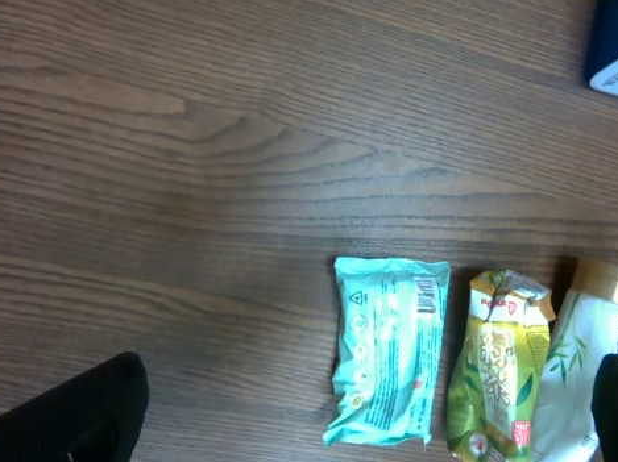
1. does the barcode at pixel (x=424, y=284) fall within 0.1 m of gripper tips
(yes/no)
no
2. aligned with the packet at pixel (x=393, y=288) within 0.046 m? (yes/no)
no
3. How far does the TCP still need to travel forward to reach the level of the packet at pixel (x=393, y=288)?
0.170 m
